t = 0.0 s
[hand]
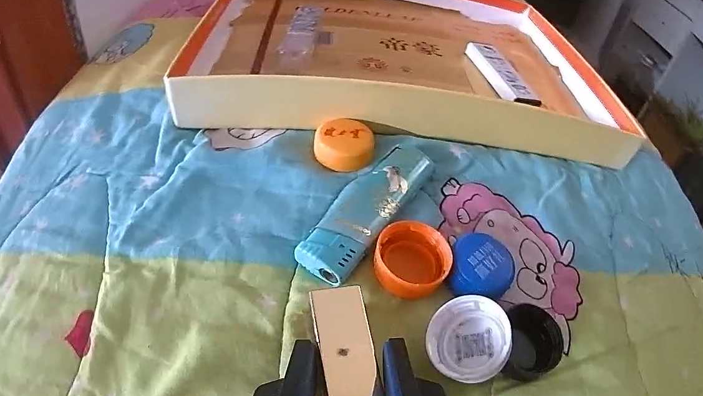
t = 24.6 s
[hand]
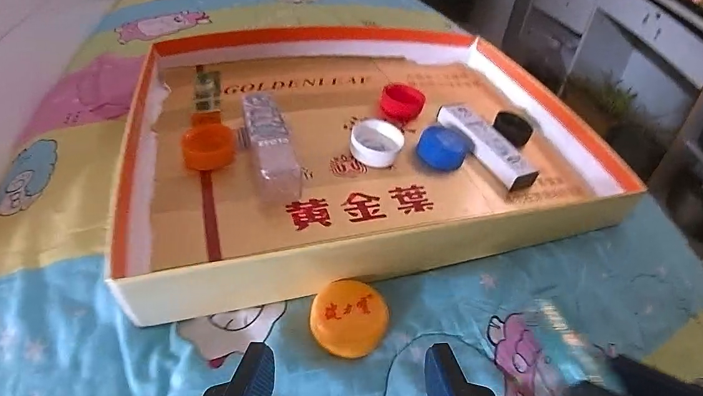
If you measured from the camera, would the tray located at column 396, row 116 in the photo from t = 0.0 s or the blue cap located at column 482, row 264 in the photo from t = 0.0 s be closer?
the blue cap
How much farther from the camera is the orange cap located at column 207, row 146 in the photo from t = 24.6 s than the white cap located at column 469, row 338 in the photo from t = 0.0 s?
68 mm
